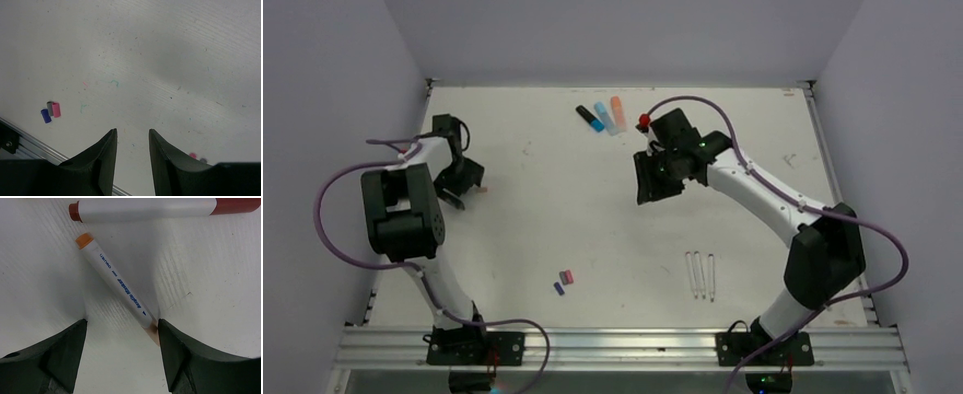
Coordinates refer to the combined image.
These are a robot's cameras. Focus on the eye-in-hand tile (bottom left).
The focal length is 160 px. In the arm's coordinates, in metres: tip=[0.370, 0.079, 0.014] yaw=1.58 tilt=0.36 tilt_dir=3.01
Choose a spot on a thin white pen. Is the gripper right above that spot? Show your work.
Thin white pen: pixel (118, 281)
Going straight down, the gripper lands at: (124, 321)
Offset right in the picture ≈ -0.004 m
Offset up in the picture ≈ 0.043 m
Picture right, in the arm's axes = (cos(yaw), sin(yaw)) = (cos(1.58), sin(1.58)) = (-0.009, 1.000)
Picture up, in the arm's axes = (-sin(yaw), cos(yaw)) = (-1.000, -0.009)
Move = offset right × picture right + offset up × picture up = -0.004 × (-0.009, 1.000) + 0.043 × (-1.000, -0.009) = (-0.043, -0.004) m
New position = tip + move = (0.370, 0.079) + (-0.043, -0.004) = (0.327, 0.075) m
Distance to move = √((-0.043)² + (-0.004)²) = 0.043 m
Lined up (within 0.02 m)? 0.043 ≥ 0.02, so no
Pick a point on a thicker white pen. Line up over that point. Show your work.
Thicker white pen: pixel (147, 206)
Going straight down, the gripper lands at: (124, 321)
Offset right in the picture ≈ 0.017 m
Offset up in the picture ≈ 0.095 m
Picture right, in the arm's axes = (cos(yaw), sin(yaw)) = (cos(1.58), sin(1.58)) = (-0.009, 1.000)
Picture up, in the arm's axes = (-sin(yaw), cos(yaw)) = (-1.000, -0.009)
Move = offset right × picture right + offset up × picture up = 0.017 × (-0.009, 1.000) + 0.095 × (-1.000, -0.009) = (-0.095, 0.016) m
New position = tip + move = (0.370, 0.079) + (-0.095, 0.016) = (0.275, 0.095) m
Distance to move = √((-0.095)² + 0.016²) = 0.096 m
Lined up before moving (within 0.02 m)? 0.096 ≥ 0.02, so no
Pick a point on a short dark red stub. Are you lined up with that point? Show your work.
Short dark red stub: pixel (74, 211)
Going straight down, the gripper lands at: (124, 321)
Offset right in the picture ≈ -0.030 m
Offset up in the picture ≈ 0.092 m
Picture right, in the arm's axes = (cos(yaw), sin(yaw)) = (cos(1.58), sin(1.58)) = (-0.009, 1.000)
Picture up, in the arm's axes = (-sin(yaw), cos(yaw)) = (-1.000, -0.009)
Move = offset right × picture right + offset up × picture up = -0.030 × (-0.009, 1.000) + 0.092 × (-1.000, -0.009) = (-0.092, -0.031) m
New position = tip + move = (0.370, 0.079) + (-0.092, -0.031) = (0.278, 0.048) m
Distance to move = √((-0.092)² + (-0.031)²) = 0.097 m
Lined up (within 0.02 m)? 0.097 ≥ 0.02, so no
